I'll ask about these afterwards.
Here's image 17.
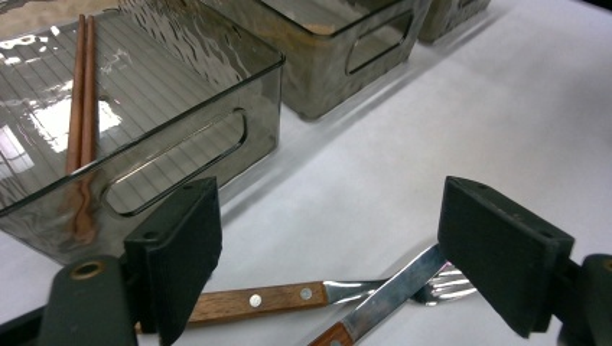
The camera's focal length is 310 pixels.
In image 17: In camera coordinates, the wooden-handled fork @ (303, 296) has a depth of 0.168 m.
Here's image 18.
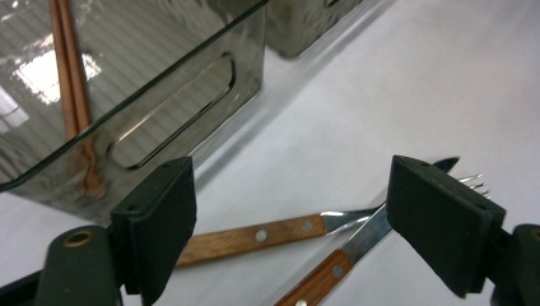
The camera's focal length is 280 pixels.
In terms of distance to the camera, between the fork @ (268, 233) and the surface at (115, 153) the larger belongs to the fork @ (268, 233).
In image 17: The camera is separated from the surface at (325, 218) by 0.207 m.
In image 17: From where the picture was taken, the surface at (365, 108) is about 0.272 m away.
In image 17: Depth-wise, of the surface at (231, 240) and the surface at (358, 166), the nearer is the surface at (231, 240).
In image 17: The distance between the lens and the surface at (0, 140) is 0.219 m.
